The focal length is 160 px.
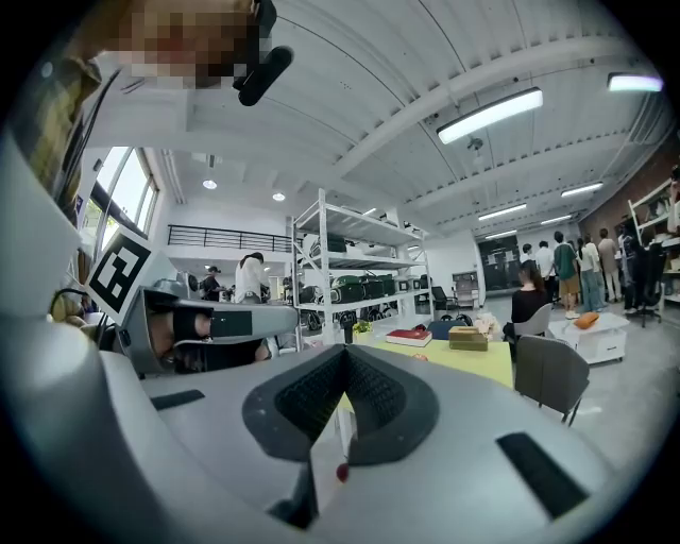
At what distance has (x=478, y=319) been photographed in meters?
0.636

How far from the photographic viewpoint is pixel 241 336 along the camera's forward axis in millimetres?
109

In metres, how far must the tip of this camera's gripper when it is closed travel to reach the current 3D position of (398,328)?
1.902

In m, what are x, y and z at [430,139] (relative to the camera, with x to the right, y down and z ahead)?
(1.120, -1.668, 1.594)

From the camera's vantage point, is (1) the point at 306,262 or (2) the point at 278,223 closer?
(1) the point at 306,262

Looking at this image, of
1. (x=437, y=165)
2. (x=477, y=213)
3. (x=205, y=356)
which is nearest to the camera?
(x=205, y=356)

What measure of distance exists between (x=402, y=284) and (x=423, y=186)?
2.003 metres

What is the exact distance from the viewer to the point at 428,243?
570.6cm

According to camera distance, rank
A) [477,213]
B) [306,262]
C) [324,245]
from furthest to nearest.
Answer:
[477,213], [306,262], [324,245]

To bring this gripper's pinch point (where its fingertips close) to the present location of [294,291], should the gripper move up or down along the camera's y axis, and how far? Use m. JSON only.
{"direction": "down", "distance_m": 0.184}

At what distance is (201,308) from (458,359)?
3.011 ft

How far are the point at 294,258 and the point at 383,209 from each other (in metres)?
2.211

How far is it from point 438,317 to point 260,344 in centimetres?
489.3

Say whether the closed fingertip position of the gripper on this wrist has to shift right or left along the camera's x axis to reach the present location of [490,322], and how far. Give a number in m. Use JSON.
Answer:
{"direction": "right", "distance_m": 0.703}

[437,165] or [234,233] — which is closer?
[437,165]

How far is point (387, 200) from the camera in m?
2.894

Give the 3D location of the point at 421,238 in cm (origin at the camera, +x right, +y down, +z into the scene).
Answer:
(123.0, -47.7, 239.6)

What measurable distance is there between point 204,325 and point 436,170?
312.8 cm

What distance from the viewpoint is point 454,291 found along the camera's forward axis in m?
4.916

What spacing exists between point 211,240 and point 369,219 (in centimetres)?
696.0

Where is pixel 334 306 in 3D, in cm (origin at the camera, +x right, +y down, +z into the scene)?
(-7.7, 29.1, 120.0)

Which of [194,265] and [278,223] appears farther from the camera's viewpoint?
[278,223]

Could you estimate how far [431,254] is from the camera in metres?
5.607

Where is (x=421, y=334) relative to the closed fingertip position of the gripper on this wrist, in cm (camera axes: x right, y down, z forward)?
(50.8, 37.5, 83.6)

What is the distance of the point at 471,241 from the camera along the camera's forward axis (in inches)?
177.70

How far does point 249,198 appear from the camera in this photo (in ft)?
18.291

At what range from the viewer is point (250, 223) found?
6447 mm
